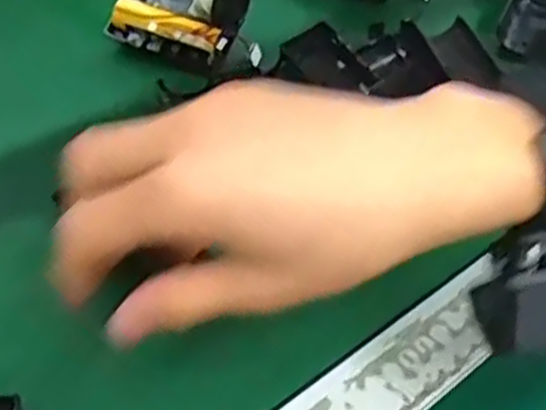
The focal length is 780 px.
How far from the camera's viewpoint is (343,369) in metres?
0.35

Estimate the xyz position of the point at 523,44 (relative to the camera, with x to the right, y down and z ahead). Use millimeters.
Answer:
(173, -111, 523)

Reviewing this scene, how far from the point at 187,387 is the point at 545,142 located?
0.20 metres

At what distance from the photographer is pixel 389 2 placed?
0.57 metres

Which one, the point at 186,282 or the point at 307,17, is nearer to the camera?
the point at 186,282

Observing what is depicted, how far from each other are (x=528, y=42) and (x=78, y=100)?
11.94 inches

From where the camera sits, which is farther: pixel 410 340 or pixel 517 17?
pixel 517 17

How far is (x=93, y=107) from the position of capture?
0.49m

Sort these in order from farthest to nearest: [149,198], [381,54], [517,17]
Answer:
1. [517,17]
2. [381,54]
3. [149,198]

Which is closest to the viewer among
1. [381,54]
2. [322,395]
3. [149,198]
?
[149,198]

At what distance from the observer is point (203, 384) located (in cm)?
36.5

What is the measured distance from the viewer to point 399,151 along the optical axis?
0.26 m

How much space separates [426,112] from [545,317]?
8.4 centimetres

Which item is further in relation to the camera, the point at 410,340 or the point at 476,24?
the point at 476,24

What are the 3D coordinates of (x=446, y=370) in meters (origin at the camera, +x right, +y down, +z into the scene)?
(0.079, 0.075, 0.352)

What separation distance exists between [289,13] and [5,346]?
0.33m

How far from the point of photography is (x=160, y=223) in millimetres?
252

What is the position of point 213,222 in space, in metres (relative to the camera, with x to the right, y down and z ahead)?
(-0.019, 0.005, 0.252)

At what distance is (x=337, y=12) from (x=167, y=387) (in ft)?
1.04

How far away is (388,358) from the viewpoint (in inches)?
13.99

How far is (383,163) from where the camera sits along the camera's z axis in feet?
0.84

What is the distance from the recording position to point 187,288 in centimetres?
27.4
